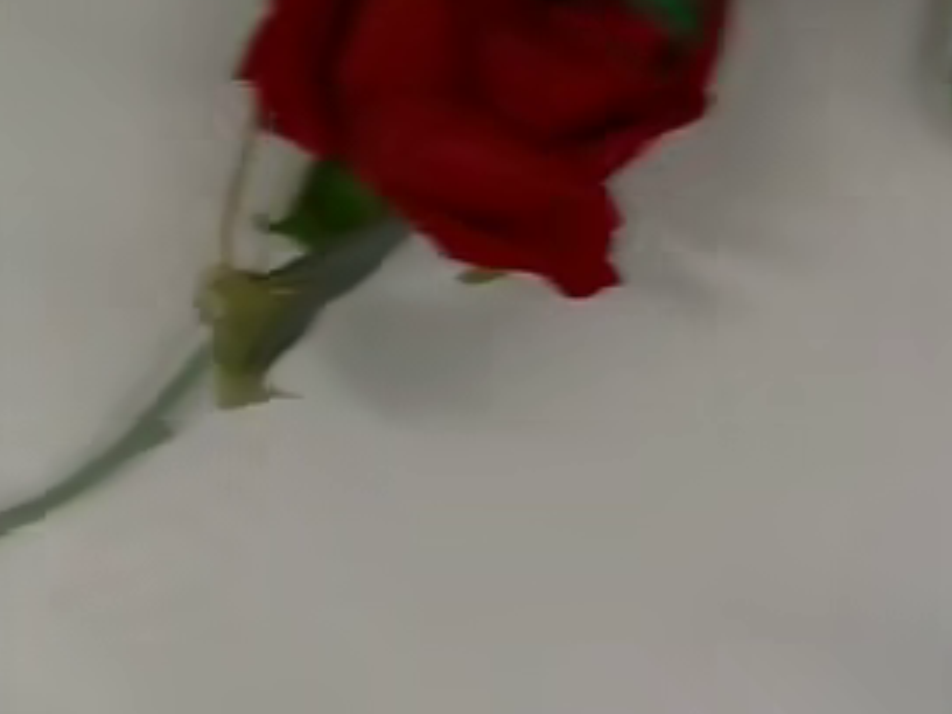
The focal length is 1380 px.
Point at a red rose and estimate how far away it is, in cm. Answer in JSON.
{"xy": [488, 106], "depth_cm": 22.6}
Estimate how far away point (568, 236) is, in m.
0.238
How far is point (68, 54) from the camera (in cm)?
32.9
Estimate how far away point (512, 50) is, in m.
0.223
